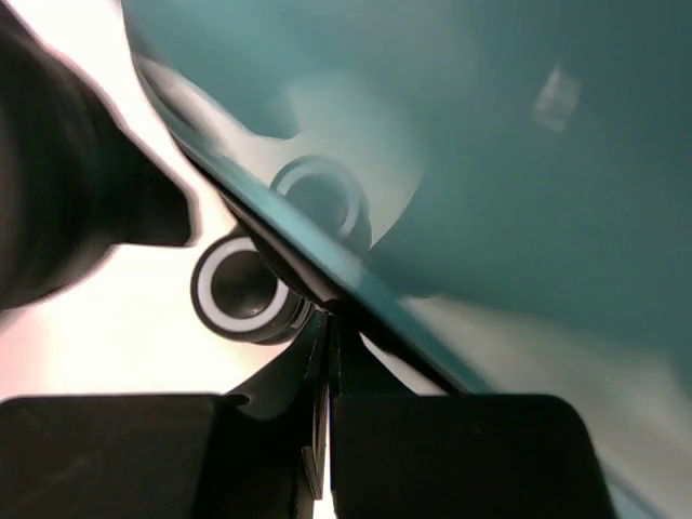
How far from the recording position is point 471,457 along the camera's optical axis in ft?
0.100

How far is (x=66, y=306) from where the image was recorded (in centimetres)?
26.9

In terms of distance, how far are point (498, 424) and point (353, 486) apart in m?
0.012

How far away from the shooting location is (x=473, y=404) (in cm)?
3.4

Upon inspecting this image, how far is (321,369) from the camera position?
0.317 feet

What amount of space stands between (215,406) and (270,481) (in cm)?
2.6

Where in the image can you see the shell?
(487, 162)

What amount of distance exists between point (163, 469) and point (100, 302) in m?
0.278

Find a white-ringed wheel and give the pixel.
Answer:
(233,285)

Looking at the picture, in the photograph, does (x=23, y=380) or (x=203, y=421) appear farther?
(x=23, y=380)

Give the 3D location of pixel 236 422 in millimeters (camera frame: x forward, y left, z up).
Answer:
(39, 10, -15)

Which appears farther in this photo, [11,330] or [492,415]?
[11,330]

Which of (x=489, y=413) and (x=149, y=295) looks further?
(x=149, y=295)

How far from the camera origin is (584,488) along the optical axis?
29 millimetres

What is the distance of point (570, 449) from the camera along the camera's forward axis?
3.1 cm

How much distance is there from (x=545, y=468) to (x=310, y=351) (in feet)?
0.253

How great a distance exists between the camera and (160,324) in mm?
259

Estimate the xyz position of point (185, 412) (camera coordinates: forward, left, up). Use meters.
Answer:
(0.033, 0.013, -0.012)

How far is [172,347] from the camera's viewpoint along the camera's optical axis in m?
0.254
